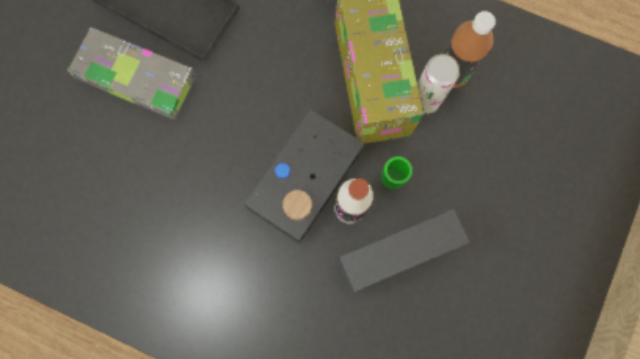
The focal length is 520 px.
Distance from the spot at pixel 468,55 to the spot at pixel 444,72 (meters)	0.05 m
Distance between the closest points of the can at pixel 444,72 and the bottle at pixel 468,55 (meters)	0.02 m
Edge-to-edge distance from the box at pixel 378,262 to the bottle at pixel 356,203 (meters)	0.05 m
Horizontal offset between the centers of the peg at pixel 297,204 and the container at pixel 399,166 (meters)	0.18 m
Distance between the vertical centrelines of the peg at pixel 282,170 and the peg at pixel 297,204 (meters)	0.06 m
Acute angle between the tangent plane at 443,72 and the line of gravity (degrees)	89 degrees
